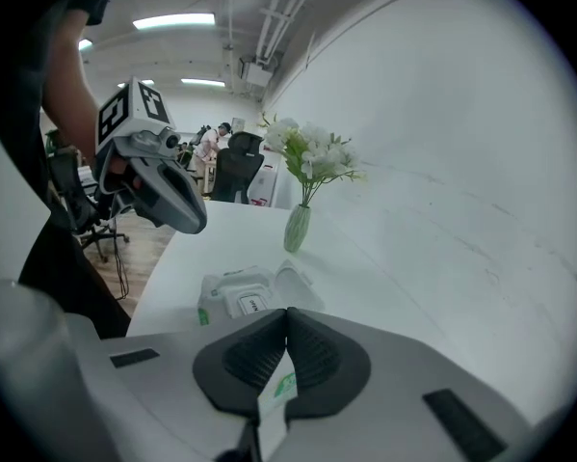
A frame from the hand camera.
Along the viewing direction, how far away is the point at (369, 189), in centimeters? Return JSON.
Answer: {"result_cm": 52.9}
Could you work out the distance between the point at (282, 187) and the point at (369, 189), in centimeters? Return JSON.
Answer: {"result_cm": 123.4}
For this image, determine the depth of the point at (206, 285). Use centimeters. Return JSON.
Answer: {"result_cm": 19.4}
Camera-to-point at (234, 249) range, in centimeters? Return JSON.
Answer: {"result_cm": 35.6}
